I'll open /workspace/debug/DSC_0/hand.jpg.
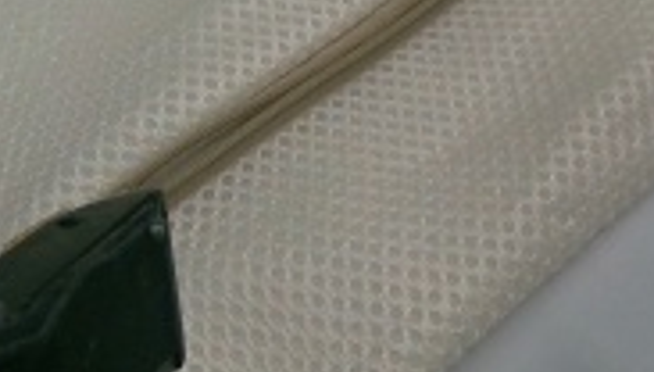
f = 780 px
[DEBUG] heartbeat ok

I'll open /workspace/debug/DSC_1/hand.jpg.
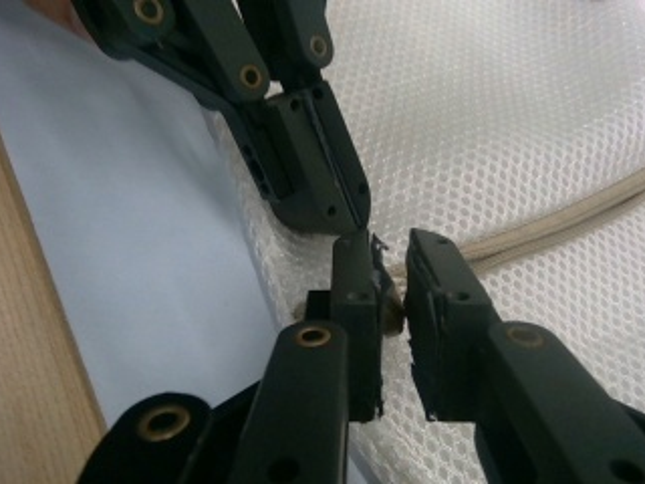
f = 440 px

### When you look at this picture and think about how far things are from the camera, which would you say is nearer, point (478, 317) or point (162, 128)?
Out of point (478, 317) and point (162, 128), closest to the camera is point (478, 317).

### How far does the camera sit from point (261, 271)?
Relative to the camera, point (261, 271) sits at a depth of 108 millimetres.

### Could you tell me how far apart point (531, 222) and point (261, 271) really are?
The segment joining point (531, 222) and point (261, 271) has a length of 77 millimetres.

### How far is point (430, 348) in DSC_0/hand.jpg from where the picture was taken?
The distance between the lens and point (430, 348) in DSC_0/hand.jpg is 144 millimetres.

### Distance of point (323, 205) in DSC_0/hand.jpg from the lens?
The camera sees point (323, 205) in DSC_0/hand.jpg at a depth of 164 millimetres.

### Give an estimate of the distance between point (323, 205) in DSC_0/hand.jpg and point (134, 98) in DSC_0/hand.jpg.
The estimated distance from point (134, 98) in DSC_0/hand.jpg to point (323, 205) in DSC_0/hand.jpg is 53 millimetres.

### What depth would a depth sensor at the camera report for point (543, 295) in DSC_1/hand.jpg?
The distance between the lens and point (543, 295) in DSC_1/hand.jpg is 113 millimetres.

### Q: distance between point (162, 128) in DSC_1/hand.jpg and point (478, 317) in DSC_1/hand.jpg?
As the crow flies, point (162, 128) in DSC_1/hand.jpg to point (478, 317) in DSC_1/hand.jpg is 109 millimetres.

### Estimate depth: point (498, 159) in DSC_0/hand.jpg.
Seen from the camera, point (498, 159) in DSC_0/hand.jpg lies at a depth of 162 millimetres.

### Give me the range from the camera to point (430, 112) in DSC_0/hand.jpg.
The camera is separated from point (430, 112) in DSC_0/hand.jpg by 173 millimetres.

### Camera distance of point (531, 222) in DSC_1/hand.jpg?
From the lens, point (531, 222) in DSC_1/hand.jpg is about 122 millimetres away.

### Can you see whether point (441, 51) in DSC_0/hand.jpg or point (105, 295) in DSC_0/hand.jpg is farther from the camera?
Of the pair point (441, 51) in DSC_0/hand.jpg and point (105, 295) in DSC_0/hand.jpg, the one farther out is point (441, 51) in DSC_0/hand.jpg.

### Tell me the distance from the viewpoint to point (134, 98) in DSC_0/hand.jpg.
The estimated depth of point (134, 98) in DSC_0/hand.jpg from the camera is 186 millimetres.

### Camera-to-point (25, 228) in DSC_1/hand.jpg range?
Point (25, 228) in DSC_1/hand.jpg appears at a camera distance of 126 millimetres.

